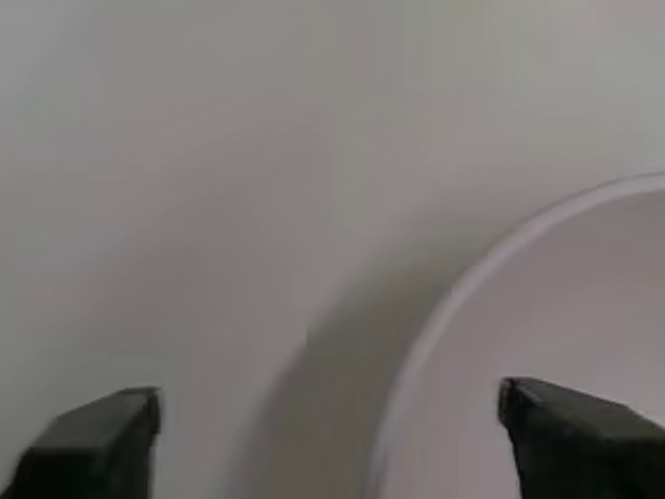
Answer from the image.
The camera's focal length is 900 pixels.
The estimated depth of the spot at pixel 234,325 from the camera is sixteen centimetres.
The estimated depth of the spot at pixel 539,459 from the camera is nine centimetres.
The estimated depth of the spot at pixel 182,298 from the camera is sixteen centimetres.
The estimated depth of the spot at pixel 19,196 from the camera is sixteen centimetres.
